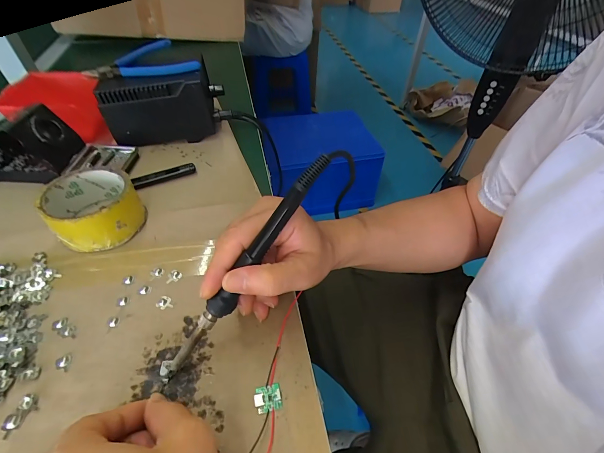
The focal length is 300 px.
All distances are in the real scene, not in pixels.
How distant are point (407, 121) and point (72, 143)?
2.055 meters

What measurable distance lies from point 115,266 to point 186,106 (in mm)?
238

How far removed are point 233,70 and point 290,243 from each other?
0.661m

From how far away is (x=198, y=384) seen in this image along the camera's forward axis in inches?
9.18

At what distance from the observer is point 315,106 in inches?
95.24

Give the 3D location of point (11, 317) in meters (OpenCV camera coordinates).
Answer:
(-0.248, 0.077, 0.257)

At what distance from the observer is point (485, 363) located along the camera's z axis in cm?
30.5

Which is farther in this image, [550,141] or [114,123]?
[114,123]

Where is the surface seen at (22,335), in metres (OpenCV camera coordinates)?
(-0.231, 0.090, 0.249)

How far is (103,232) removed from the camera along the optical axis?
0.301m

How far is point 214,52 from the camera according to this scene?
0.716 metres

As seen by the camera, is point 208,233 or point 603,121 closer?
point 603,121

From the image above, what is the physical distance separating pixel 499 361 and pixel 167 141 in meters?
0.494

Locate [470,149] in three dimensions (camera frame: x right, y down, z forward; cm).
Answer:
(44.7, -20.6, 80.2)

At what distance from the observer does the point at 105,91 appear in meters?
0.392

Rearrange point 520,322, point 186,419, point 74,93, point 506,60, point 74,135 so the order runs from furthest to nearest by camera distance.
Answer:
point 506,60 > point 74,93 > point 74,135 > point 520,322 > point 186,419

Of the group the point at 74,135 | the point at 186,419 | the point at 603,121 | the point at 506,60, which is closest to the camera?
the point at 186,419

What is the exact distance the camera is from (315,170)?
0.219 meters

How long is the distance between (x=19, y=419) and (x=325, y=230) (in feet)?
0.874

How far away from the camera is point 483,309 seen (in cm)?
32.5

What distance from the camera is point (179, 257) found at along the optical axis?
1.023ft

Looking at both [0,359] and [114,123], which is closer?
[0,359]

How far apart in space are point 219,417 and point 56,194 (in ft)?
0.932
